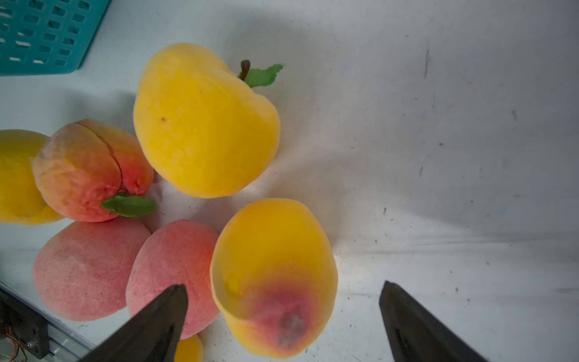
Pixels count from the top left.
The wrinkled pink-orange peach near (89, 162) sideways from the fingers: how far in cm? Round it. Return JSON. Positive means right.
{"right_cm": -13}
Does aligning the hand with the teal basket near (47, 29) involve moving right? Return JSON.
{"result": false}
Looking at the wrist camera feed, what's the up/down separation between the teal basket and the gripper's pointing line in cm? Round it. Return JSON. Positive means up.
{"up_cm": 11}
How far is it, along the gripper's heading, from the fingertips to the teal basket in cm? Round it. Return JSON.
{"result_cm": 11}
